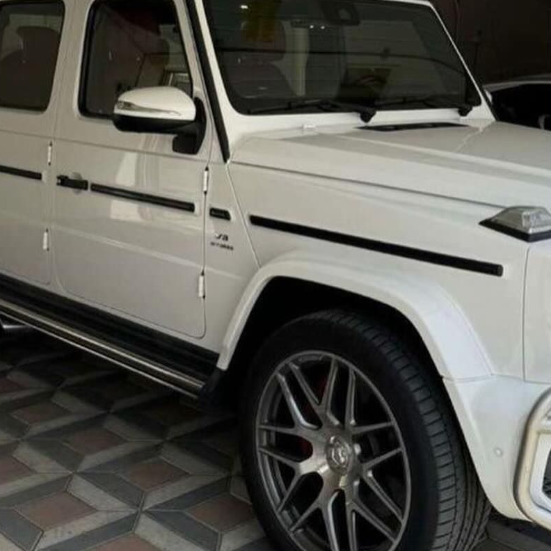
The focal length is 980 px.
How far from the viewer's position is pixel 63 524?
3.54 m

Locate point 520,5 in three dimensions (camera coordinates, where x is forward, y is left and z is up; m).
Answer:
(12.77, -3.26, 3.59)

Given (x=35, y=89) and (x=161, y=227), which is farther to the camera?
(x=35, y=89)

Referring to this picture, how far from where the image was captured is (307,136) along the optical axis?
349 centimetres

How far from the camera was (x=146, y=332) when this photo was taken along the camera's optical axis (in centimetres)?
385

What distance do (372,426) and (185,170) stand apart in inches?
48.3

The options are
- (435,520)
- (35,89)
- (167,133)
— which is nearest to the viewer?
(435,520)

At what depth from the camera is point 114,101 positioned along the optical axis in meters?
3.97

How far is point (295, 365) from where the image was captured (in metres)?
3.09

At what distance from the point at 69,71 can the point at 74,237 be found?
71cm

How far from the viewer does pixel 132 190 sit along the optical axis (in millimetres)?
3781

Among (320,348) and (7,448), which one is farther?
(7,448)

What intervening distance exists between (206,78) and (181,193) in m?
0.42

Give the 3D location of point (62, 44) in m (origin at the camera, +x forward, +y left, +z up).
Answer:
(4.21, 0.92, 1.00)

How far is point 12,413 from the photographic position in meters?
4.57

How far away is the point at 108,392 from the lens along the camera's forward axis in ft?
15.9

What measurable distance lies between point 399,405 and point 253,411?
2.10ft

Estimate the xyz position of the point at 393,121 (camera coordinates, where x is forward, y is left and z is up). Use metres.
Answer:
(3.88, -0.47, 0.62)

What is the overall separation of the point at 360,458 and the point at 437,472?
1.09ft

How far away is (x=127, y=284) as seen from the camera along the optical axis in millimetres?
3900

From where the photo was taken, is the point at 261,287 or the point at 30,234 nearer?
the point at 261,287

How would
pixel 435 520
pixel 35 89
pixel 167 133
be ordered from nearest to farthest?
pixel 435 520, pixel 167 133, pixel 35 89

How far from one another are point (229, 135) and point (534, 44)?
35.6 ft
